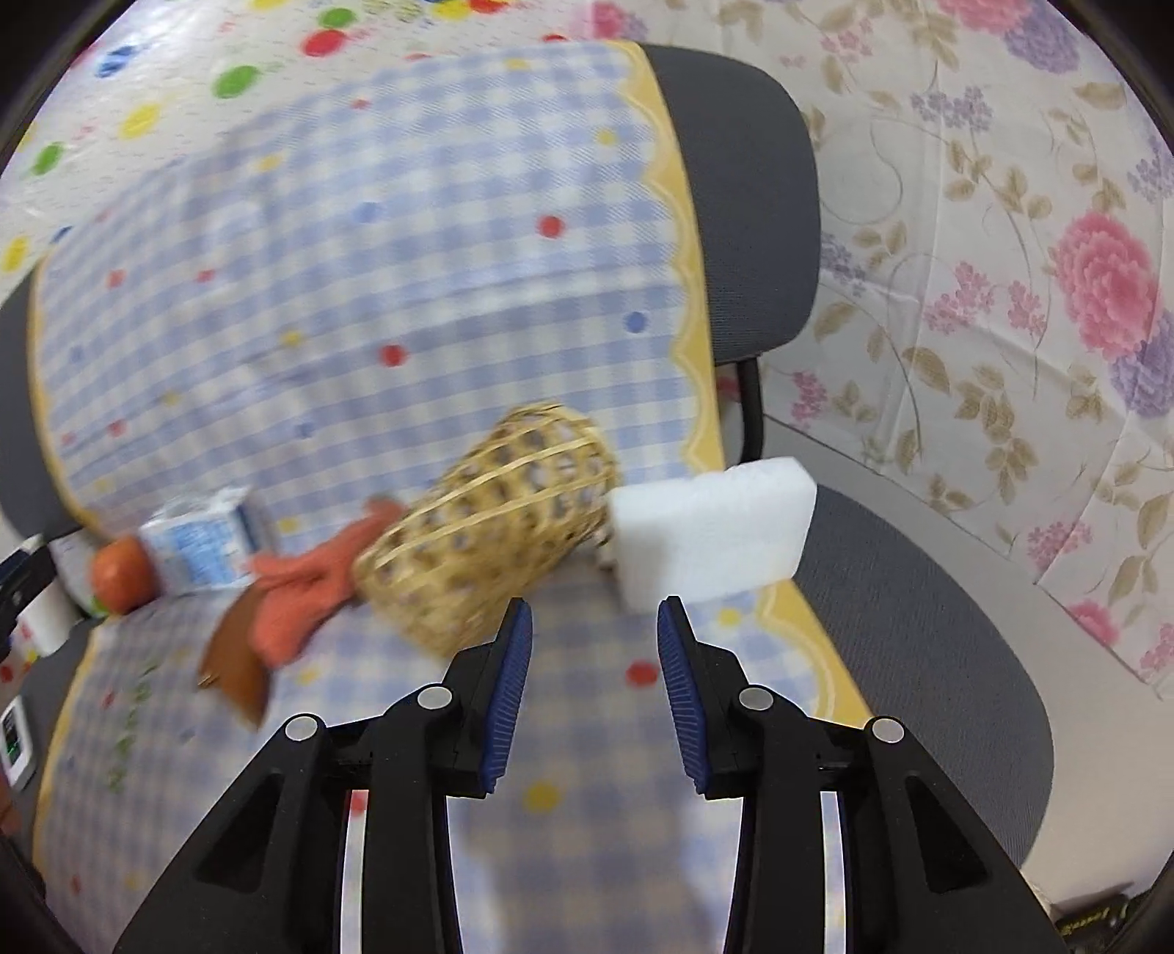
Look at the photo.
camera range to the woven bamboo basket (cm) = 21.1
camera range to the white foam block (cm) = 21.1
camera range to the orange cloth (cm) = 20.4
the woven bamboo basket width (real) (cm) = 6.9
